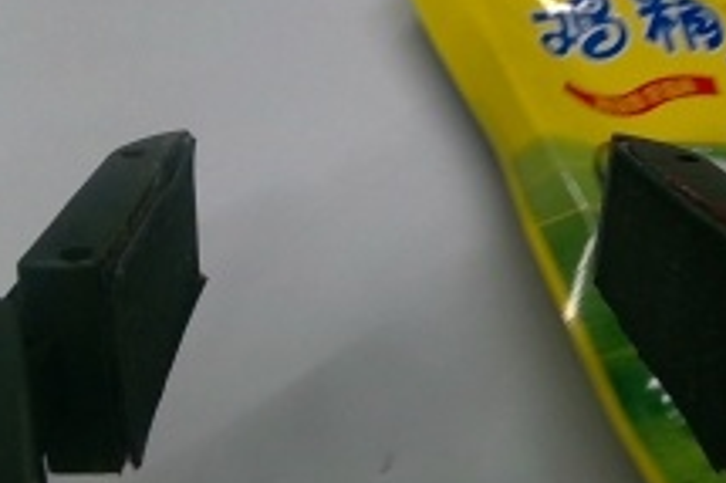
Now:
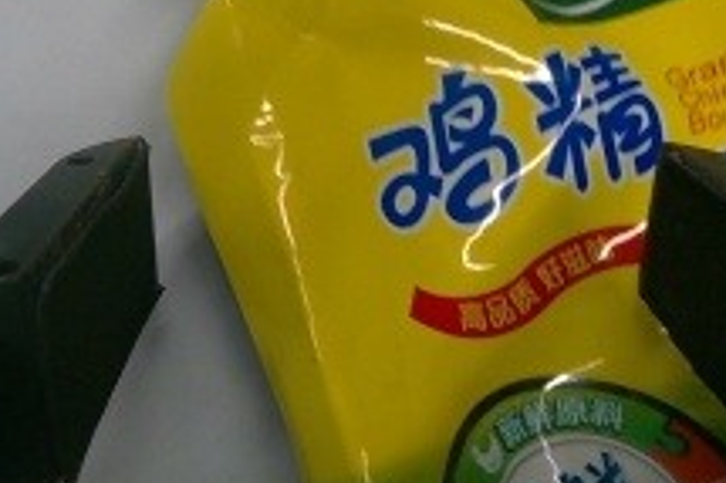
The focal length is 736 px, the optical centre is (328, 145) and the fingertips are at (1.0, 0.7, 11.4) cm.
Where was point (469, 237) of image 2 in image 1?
[597, 66]
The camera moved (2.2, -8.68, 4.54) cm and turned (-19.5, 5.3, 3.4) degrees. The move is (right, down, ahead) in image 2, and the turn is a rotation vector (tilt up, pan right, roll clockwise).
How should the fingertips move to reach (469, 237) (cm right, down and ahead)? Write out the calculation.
Match in image 1: (597, 66)
Lens distortion: small
Corrected for the turn = (597, 66) rotated by (19.5, -5.3, -3.4) degrees = (532, -217)
Shift in y = -217 − 237 = -454 px
Pixels from centre = -217 − 145 = -362 px
Depth = (focal length × move down − pixels from centre × move ahead) / shift = (736 × (-8.68) − (-362) × 4.54) / (-454) = (-6388.48 − (-1643.48)) / (-454) = -4745 / (-454) = 10.5 cm
Right of the camera = (x − centre x) × depth / focal length = (469 − 328) × 10.5 / 736 = 2.0 cm
Down from the camera = (y − centre y) × depth / focal length = (237 − 145) × 10.5 / 736 = 1.3 cm
Offset = (right, down, depth) − fingertips = (2.0, 1.3, 10.5) − (1.0, 0.7, 11.4) = (1.0, 0.6, -0.9) cm
Is that point where the fingertips would close? yes
